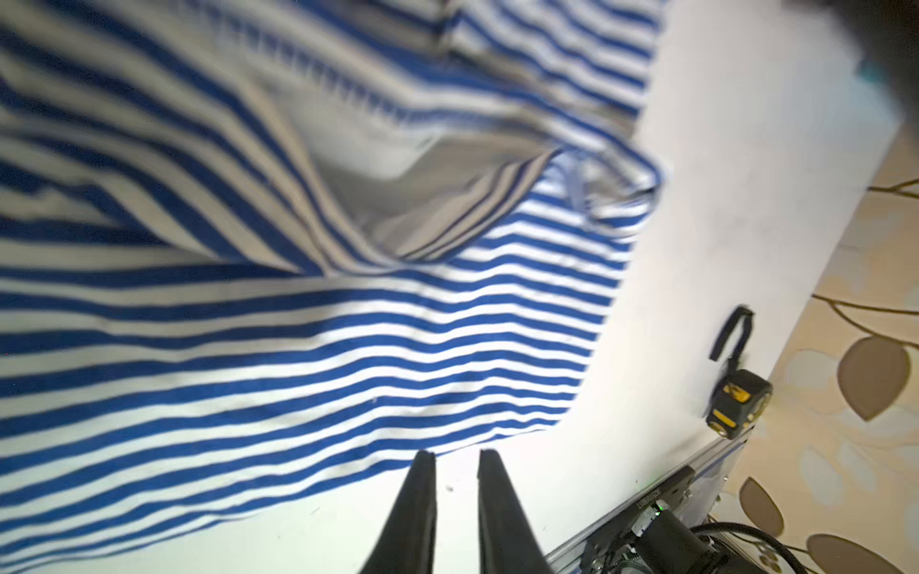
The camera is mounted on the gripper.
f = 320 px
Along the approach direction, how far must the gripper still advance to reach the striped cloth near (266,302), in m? Roughly 0.037 metres ahead of the tips.
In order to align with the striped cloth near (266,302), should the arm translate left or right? Left!
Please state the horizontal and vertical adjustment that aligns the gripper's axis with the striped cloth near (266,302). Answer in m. Move the gripper 0.066 metres left and 0.033 metres up.
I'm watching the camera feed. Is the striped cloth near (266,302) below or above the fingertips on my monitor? The striped cloth near (266,302) appears above the fingertips in the shot.
